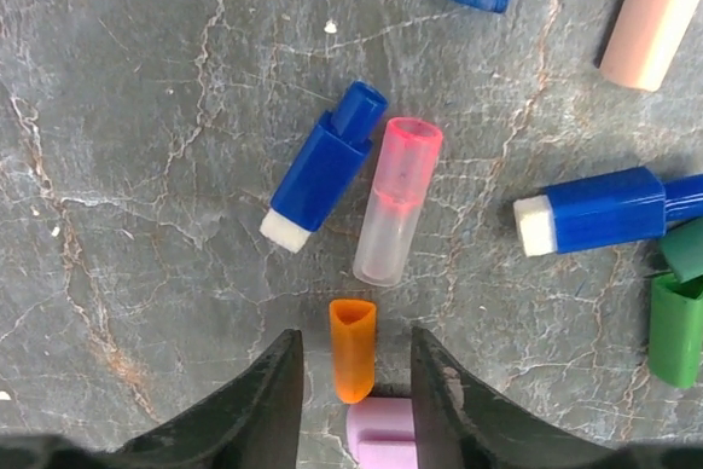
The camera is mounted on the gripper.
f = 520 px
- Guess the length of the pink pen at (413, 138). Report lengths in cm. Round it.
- Roughly 4 cm at its longest.
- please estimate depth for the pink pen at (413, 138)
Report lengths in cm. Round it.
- 11 cm.
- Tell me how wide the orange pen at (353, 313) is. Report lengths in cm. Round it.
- 1 cm, roughly.
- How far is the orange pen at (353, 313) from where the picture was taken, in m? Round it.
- I'd estimate 0.14 m.
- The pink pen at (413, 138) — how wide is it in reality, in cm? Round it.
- I'd put it at 1 cm.
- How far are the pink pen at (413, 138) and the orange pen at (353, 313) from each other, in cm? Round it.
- Straight line: 6 cm.
